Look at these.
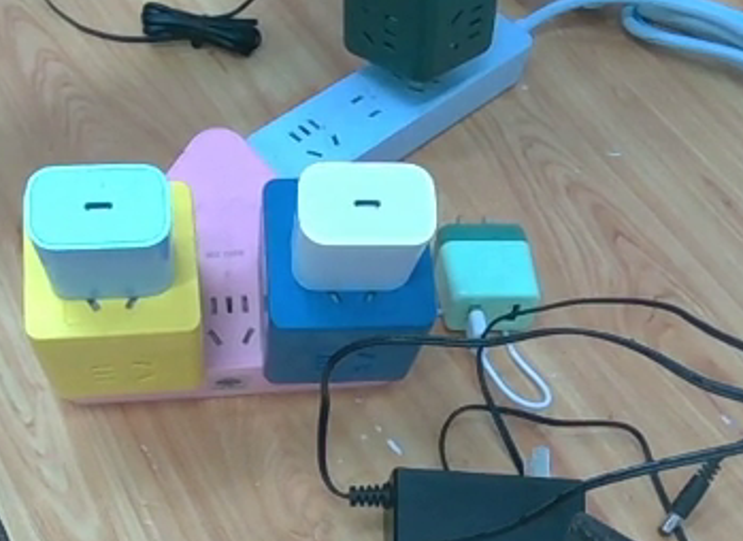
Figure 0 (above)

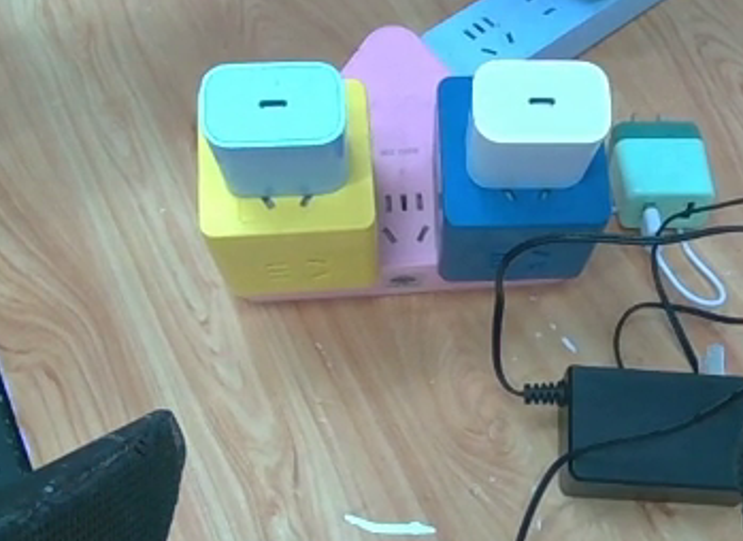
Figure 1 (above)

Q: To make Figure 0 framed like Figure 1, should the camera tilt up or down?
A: Down.
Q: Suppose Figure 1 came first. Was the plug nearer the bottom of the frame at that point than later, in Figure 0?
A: No.
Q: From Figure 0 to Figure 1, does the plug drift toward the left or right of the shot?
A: Right.
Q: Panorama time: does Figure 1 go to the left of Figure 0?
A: Yes.
